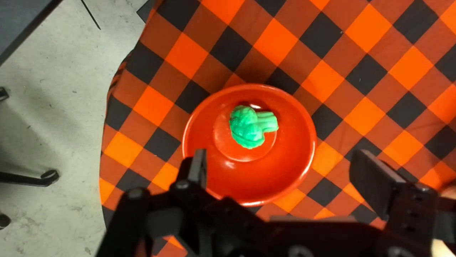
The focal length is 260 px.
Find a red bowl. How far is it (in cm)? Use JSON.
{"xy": [263, 178], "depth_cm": 36.4}
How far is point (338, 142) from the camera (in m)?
0.374
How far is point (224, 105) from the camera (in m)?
0.346
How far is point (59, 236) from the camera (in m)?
1.397
